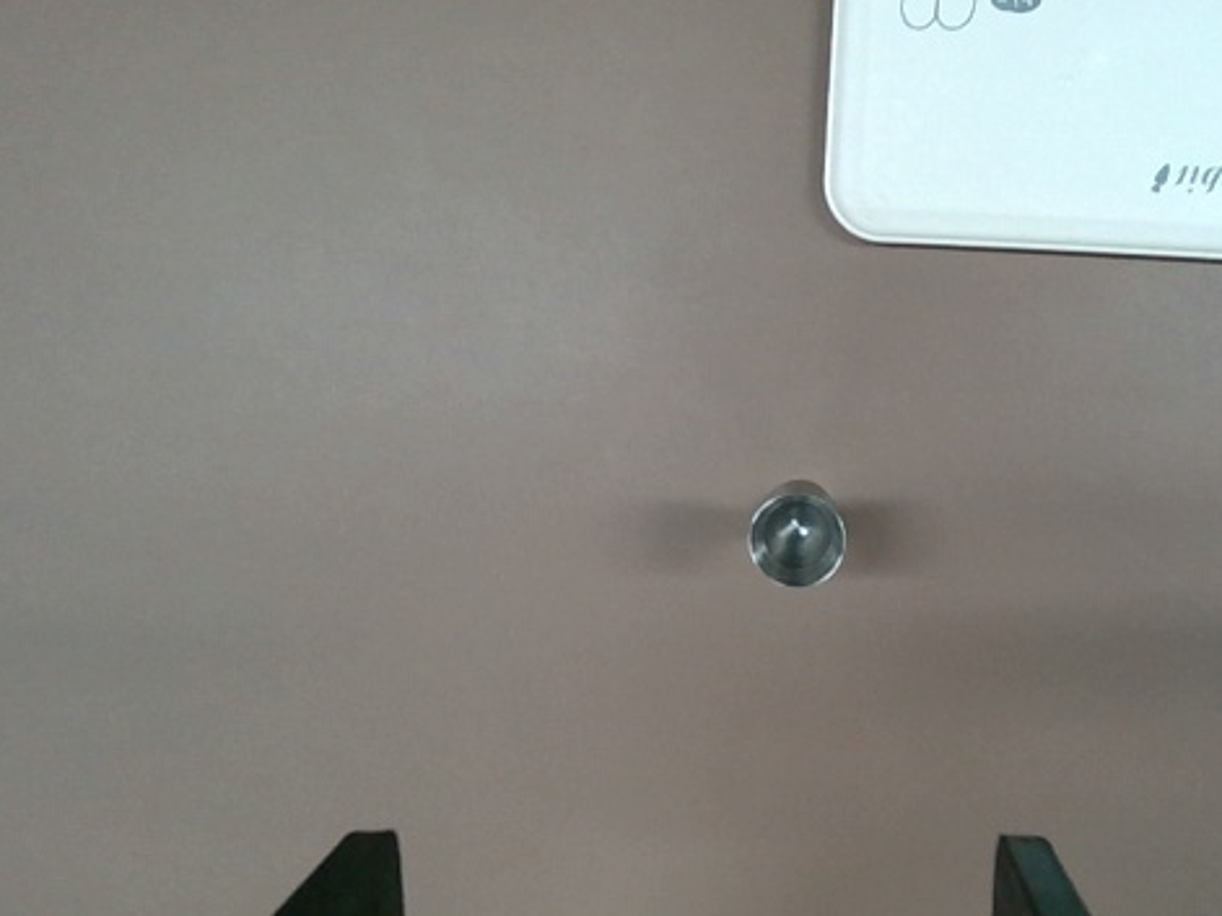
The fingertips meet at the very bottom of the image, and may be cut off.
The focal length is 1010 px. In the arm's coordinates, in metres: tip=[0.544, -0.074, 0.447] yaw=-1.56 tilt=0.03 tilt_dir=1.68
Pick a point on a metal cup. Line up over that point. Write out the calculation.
Metal cup: at (795, 535)
Going straight down, the gripper lands at: (764, 573)
Gap right in the image ≈ 0.015 m
Gap up in the image ≈ 0.020 m
Image right, in the arm's axes = (cos(yaw), sin(yaw)) = (cos(-1.56), sin(-1.56)) = (0.011, -1.000)
Image up, in the arm's axes = (-sin(yaw), cos(yaw)) = (1.000, 0.011)
Move = gap right · image right + gap up · image up = 0.015 · (0.011, -1.000) + 0.020 · (1.000, 0.011) = (0.020, -0.015) m
Target = tip + move = (0.544, -0.074) + (0.020, -0.015) = (0.564, -0.089) m
Length of the move = √(0.020² + (-0.015)²) = 0.025 m
Lined up to begin with (within 0.02 m)? 0.025 ≥ 0.02, so no
